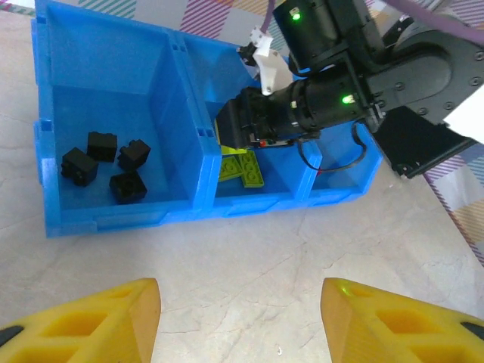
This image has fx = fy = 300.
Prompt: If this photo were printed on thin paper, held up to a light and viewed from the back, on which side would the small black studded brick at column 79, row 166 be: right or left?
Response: right

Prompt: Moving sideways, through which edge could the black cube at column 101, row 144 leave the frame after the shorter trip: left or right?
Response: left

